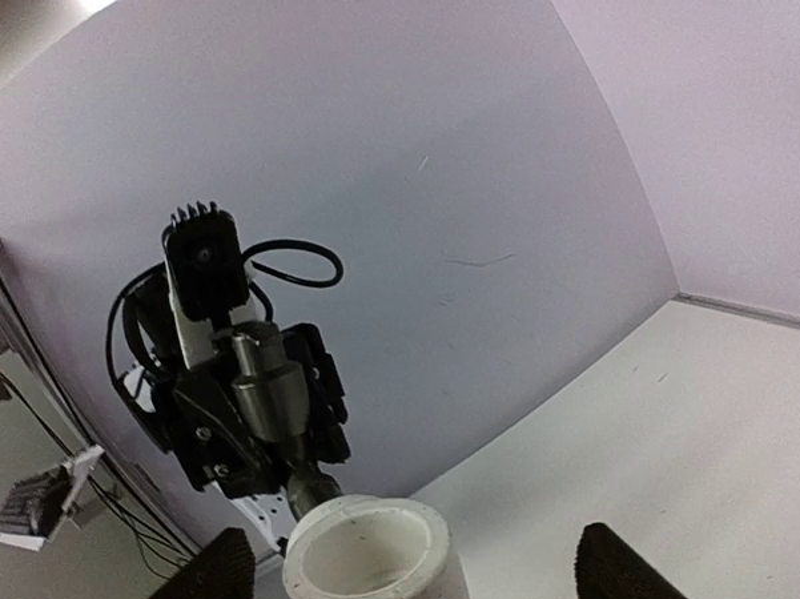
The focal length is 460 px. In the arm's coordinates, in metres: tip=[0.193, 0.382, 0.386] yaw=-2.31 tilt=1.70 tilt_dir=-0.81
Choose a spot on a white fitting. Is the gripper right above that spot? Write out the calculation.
White fitting: at (370, 565)
Where the gripper would land: (454, 584)
Gap right in the image: about -0.021 m
Gap up in the image: about 0.012 m
Image right, in the arm's axes = (cos(yaw), sin(yaw)) = (cos(-2.31), sin(-2.31)) = (-0.674, -0.739)
Image up, in the arm's axes = (-sin(yaw), cos(yaw)) = (0.739, -0.674)
Move = gap right * image right + gap up * image up = -0.021 * (-0.674, -0.739) + 0.012 * (0.739, -0.674) = (0.023, 0.007) m
Goal = tip + move = (0.193, 0.382) + (0.023, 0.007) = (0.216, 0.389) m
Length of the move = sqrt(0.023^2 + 0.007^2) = 0.024 m
Lined up (within 0.02 m)? 0.024 >= 0.02, so no
